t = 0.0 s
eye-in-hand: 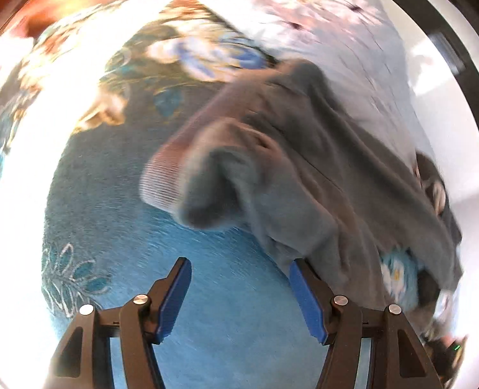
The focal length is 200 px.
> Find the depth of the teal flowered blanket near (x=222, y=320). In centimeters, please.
15.4 centimeters
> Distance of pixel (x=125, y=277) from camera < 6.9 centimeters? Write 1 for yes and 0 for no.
0
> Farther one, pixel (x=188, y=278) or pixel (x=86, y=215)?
pixel (x=86, y=215)
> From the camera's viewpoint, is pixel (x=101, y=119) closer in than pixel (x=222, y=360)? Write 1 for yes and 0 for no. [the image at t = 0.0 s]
0
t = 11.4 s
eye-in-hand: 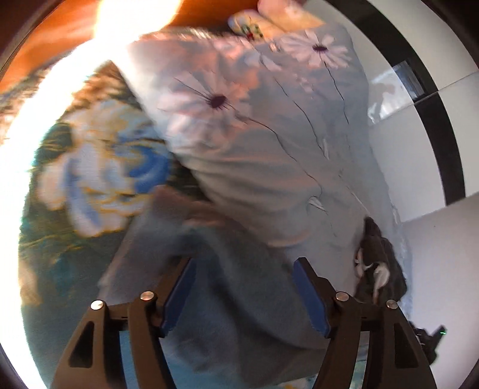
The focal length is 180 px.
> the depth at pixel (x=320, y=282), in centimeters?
8.6 centimeters
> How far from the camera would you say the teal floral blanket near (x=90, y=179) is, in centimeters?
16.7 centimeters
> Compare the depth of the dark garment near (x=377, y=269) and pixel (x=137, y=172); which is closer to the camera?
pixel (x=137, y=172)
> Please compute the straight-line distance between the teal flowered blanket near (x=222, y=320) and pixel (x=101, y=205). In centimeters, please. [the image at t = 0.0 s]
15.2 centimeters
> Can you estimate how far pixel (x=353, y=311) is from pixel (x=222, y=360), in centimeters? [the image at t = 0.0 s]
15.2 centimeters
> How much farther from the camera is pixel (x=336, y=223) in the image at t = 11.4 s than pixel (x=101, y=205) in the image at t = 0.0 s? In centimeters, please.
19.7 centimeters
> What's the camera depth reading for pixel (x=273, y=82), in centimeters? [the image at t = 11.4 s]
31.2 centimeters
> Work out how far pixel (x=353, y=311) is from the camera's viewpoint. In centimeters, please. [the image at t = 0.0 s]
5.9 centimeters
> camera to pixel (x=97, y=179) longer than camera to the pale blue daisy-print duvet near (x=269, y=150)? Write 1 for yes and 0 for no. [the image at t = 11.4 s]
0
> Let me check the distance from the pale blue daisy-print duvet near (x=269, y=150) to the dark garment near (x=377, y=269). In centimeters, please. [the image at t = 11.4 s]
36.1 centimeters
